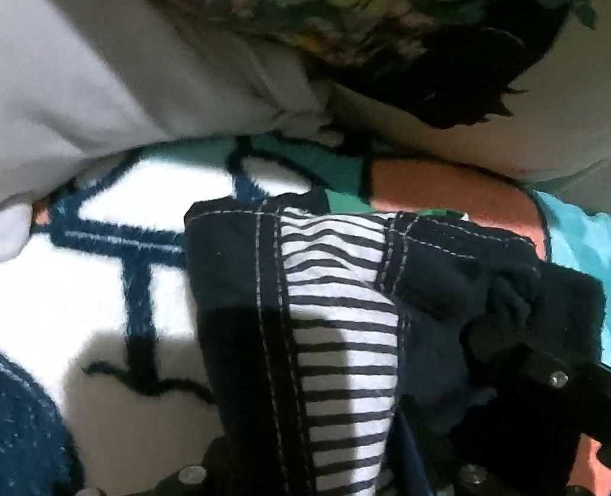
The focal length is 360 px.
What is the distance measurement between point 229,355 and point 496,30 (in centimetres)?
12.6

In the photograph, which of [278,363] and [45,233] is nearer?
[278,363]

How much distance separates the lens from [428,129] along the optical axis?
173 mm

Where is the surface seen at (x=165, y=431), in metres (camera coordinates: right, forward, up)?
(-0.054, 0.117, -0.066)

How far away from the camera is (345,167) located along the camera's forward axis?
0.626ft

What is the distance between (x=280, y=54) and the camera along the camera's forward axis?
0.146 m

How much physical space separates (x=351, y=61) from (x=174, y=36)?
2.80 inches

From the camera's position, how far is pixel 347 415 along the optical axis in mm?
83

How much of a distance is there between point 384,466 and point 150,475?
0.087m

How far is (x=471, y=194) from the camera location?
209 mm

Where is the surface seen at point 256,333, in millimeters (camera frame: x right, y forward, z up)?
(-12, 89, -21)

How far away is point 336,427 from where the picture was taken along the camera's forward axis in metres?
0.081

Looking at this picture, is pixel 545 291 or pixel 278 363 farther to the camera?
pixel 545 291

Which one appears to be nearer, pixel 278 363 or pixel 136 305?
pixel 278 363

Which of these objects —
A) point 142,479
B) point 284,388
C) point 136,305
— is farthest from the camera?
point 136,305

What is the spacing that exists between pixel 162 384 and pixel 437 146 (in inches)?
7.18

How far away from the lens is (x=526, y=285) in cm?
11.5

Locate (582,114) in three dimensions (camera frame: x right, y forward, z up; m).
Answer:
(0.119, 0.119, 0.066)

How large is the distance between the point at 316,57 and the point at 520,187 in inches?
7.08

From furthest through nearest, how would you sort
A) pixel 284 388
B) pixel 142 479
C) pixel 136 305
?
1. pixel 136 305
2. pixel 142 479
3. pixel 284 388

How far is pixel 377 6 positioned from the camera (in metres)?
0.094

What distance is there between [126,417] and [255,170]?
125 mm

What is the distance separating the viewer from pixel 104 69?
11.2 cm
